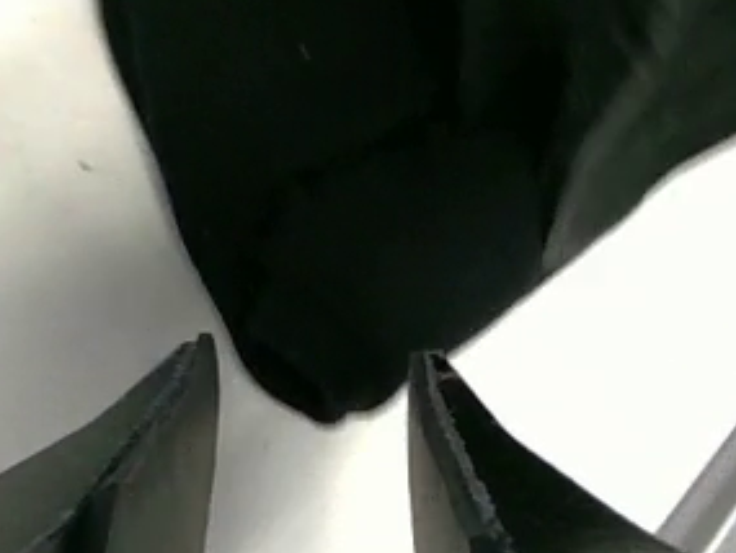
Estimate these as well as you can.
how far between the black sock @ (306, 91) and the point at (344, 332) 50 millimetres
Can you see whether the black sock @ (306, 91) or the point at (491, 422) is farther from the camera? the black sock @ (306, 91)
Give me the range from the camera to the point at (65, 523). 82 millimetres
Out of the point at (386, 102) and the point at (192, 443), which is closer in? the point at (192, 443)
